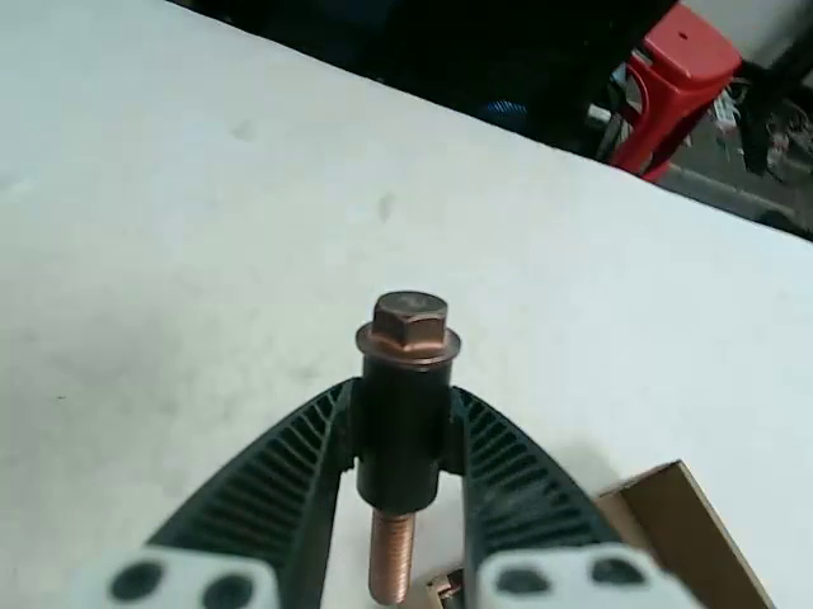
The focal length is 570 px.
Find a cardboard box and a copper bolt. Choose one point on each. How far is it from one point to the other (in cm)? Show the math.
Cardboard box: pixel (658, 510), depth ~ 30.9 cm
Copper bolt: pixel (394, 532), depth ~ 13.7 cm
Offset across the image ~ 14.6 cm
Depth offset = 30.9 - 13.7 = 17.2 cm
Distance = sqrt(offset across the image**2 + depth offset**2) = sqrt(14.6**2 + 17.2**2) = 22.6 cm
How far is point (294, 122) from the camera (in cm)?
42.7
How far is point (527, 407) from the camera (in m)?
0.343
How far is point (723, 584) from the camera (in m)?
0.282
